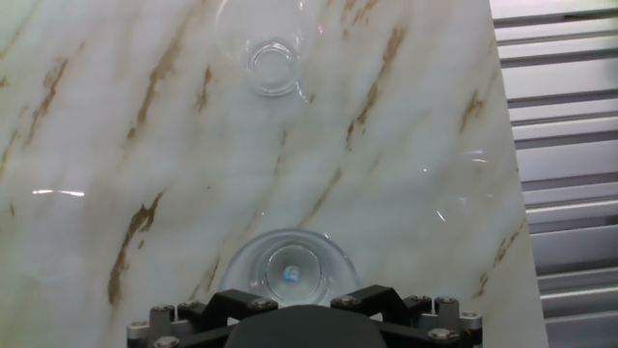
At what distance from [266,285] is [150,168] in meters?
0.153

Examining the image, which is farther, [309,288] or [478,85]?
[478,85]

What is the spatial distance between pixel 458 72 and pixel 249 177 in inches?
8.81

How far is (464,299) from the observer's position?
15.87 inches

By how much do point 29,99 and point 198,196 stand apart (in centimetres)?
18.5

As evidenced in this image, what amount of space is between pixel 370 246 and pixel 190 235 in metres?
0.167

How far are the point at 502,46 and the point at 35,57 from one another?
44.8 centimetres

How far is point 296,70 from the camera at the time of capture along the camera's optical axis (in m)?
0.418

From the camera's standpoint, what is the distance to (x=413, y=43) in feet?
1.387

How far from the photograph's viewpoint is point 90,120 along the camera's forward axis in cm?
41.1

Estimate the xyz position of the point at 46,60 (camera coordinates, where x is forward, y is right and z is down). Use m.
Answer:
(0.416, -0.251, -0.104)

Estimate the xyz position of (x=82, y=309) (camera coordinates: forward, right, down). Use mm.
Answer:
(397, -207, 126)

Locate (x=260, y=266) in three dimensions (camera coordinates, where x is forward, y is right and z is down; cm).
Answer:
(38.5, -4.6, 8.5)

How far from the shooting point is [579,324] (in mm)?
407

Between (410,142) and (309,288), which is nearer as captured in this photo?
(309,288)

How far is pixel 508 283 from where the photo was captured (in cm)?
40.5

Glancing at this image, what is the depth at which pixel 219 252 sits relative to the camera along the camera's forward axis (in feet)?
1.321

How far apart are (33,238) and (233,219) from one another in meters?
0.182

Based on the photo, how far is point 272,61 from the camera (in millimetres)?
418

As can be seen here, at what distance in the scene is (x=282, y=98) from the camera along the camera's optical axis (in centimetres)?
41.6

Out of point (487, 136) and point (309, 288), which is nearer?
point (309, 288)
